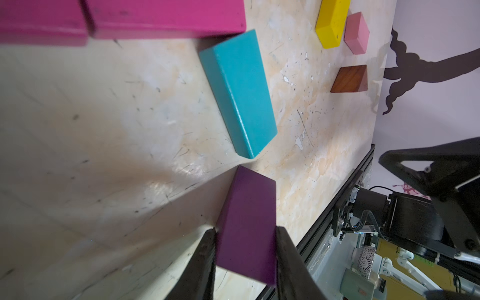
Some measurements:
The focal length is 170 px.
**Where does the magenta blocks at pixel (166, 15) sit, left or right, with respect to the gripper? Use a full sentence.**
Measured against the claw, the magenta blocks at pixel (166, 15) lies left.

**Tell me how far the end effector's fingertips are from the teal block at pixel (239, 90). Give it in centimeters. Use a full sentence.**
From the end effector fingertips to the teal block at pixel (239, 90) it is 7.6 cm.

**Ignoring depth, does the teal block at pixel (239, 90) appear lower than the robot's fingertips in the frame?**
No.

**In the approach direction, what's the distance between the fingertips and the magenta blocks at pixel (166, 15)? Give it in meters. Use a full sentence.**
In the gripper's forward direction, the gap from the tips to the magenta blocks at pixel (166, 15) measures 0.006 m.

